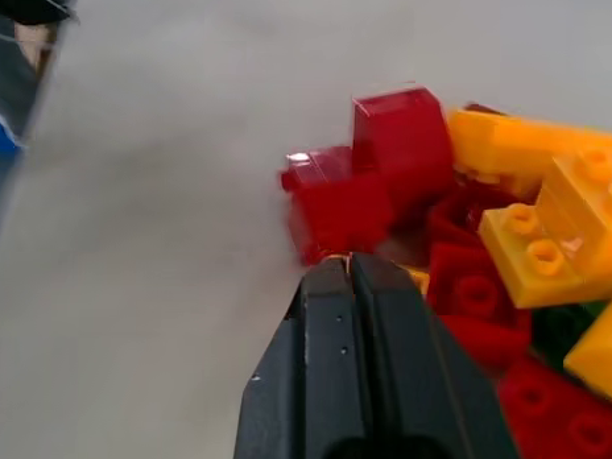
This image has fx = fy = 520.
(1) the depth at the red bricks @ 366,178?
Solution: ~17.1 cm
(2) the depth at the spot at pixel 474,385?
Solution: ~6.2 cm
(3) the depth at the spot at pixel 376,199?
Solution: ~17.2 cm
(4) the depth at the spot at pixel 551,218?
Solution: ~13.9 cm
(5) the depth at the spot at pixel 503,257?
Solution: ~14.0 cm
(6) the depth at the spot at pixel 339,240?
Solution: ~16.7 cm
